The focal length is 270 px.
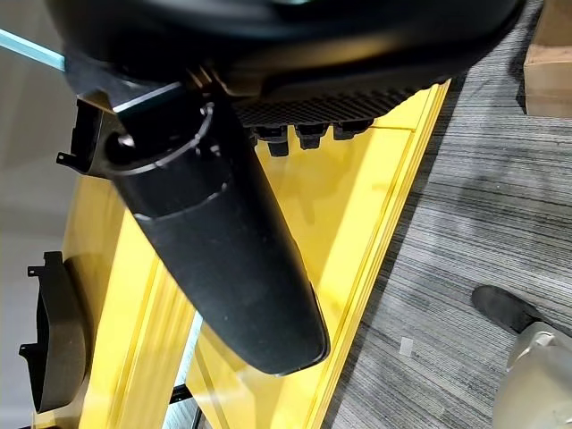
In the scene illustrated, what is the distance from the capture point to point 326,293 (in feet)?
1.91

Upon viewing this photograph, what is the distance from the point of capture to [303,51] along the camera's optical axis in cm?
5.1

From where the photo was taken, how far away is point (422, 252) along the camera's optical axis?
0.63 meters

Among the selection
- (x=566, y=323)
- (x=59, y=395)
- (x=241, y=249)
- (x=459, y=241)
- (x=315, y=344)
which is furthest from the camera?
(x=459, y=241)

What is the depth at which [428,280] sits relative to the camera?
618mm

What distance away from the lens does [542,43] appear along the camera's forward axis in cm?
39.6

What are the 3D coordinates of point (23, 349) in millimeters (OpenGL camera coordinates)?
(-368, -183, -380)

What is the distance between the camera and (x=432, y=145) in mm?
647

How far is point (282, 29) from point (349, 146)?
1.853 ft

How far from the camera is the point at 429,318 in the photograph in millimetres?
608

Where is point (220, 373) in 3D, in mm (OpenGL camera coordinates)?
(-182, -434, -772)

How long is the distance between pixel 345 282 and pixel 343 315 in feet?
0.21

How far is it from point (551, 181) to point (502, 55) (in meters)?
0.28

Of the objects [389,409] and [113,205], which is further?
[389,409]

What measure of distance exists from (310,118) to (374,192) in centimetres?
48.3

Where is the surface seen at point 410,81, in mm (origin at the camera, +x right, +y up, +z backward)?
(27, 30, -59)

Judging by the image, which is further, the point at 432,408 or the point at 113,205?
the point at 432,408

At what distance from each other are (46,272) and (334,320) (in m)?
0.50

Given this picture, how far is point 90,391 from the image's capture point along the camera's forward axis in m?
0.34

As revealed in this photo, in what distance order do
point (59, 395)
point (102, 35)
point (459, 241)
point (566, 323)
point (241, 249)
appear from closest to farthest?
point (102, 35) < point (241, 249) < point (59, 395) < point (566, 323) < point (459, 241)

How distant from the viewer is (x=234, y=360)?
737 mm

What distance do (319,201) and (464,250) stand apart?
325 millimetres

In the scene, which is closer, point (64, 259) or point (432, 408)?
point (64, 259)
